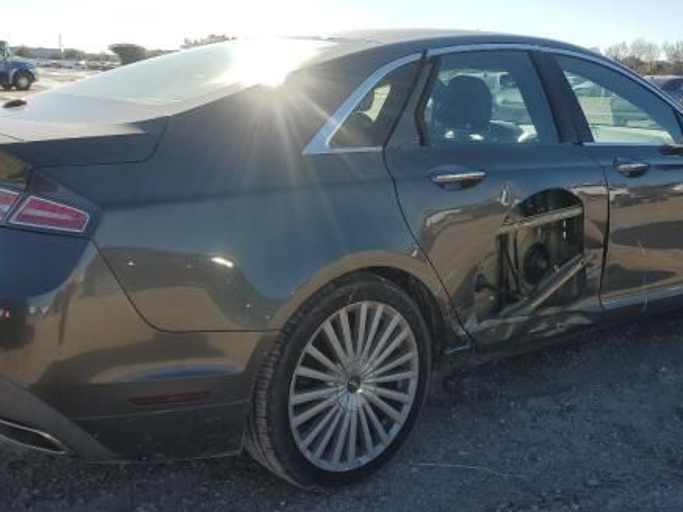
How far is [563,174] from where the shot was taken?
3.52 metres

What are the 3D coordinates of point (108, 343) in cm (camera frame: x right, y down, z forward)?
(-68, 26, 231)

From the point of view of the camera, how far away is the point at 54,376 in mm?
2277

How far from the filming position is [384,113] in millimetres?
3020

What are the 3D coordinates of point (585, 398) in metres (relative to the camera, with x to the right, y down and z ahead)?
(1.17, 0.69, 3.83)

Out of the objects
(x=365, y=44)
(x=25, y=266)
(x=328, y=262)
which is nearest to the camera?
(x=25, y=266)

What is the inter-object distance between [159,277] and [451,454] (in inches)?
60.3

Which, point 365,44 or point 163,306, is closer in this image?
point 163,306

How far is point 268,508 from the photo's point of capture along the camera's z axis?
283 cm

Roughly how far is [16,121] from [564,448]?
247 centimetres

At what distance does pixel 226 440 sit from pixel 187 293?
550mm

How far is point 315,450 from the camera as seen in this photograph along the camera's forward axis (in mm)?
2842

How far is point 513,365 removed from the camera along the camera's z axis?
4.19 meters

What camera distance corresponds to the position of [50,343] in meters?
2.25

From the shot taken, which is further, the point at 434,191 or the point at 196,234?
the point at 434,191

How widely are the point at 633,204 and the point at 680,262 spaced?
0.60 m

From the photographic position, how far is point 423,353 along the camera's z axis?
10.1ft

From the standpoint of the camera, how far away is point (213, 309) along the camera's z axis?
244 centimetres

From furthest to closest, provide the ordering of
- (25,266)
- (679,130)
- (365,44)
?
(679,130) > (365,44) > (25,266)

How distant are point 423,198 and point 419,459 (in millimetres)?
1064

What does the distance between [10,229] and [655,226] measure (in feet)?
10.0

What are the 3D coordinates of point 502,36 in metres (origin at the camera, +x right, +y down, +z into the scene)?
(0.72, -0.99, 3.60)

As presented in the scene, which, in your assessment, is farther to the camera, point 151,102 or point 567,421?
point 567,421
